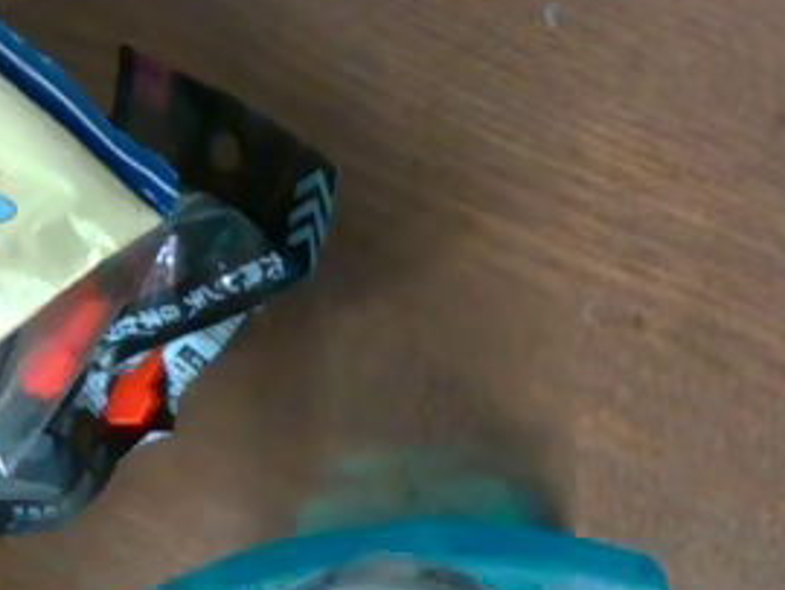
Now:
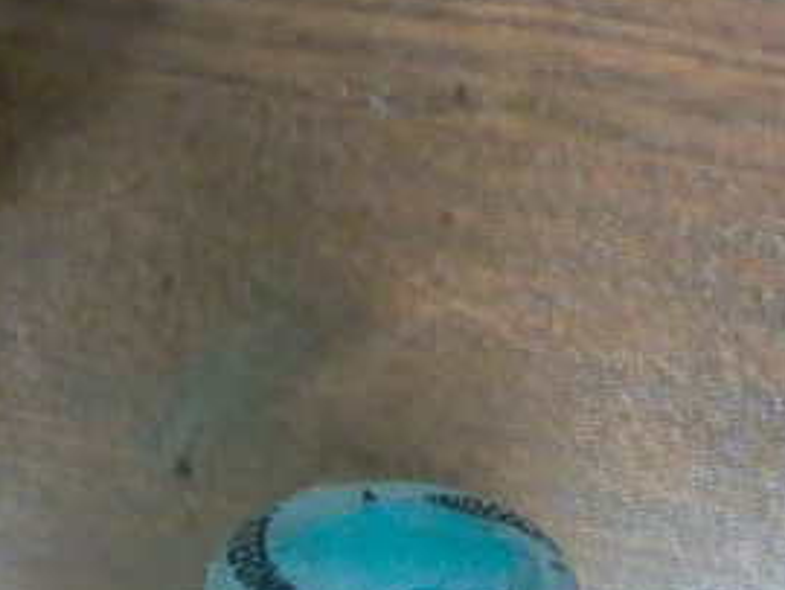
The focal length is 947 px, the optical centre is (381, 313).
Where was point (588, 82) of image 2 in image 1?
[714, 333]
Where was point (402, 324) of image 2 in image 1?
[570, 445]
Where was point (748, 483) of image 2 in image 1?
out of view
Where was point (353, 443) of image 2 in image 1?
[523, 509]
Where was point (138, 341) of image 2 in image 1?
[407, 412]
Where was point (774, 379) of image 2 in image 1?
out of view
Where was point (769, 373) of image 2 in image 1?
out of view
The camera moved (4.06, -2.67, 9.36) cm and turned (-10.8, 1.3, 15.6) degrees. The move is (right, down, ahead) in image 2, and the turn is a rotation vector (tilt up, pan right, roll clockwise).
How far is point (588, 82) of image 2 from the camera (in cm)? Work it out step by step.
Match in image 1: (714, 333)
Lens distortion: small
Without the rotation = (714, 333) rotated by (10.8, -1.3, -15.6) degrees = (666, 66)
Shift in x = 666 - 588 = 78 px
Pixels from centre = 666 - 381 = 285 px
Depth = (focal length * move right - pixels from centre * move ahead) / shift = (947 * 4.06 - 285 * 9.36) / 78 = (3844.82 - 2667.6) / 78 = 1177.22 / 78 = 15.1 cm
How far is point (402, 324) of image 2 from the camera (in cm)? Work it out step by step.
Match in image 1: (570, 445)
Lens distortion: small
Without the rotation = (570, 445) rotated by (10.8, -1.3, -15.6) degrees = (552, 215)
Shift in x = 552 - 402 = 150 px
Pixels from centre = 552 - 381 = 171 px
Depth = (focal length * move right - pixels from centre * move ahead) / shift = (947 * 4.06 - 171 * 9.36) / 150 = (3844.82 - 1600.56) / 150 = 2244.26 / 150 = 15.0 cm
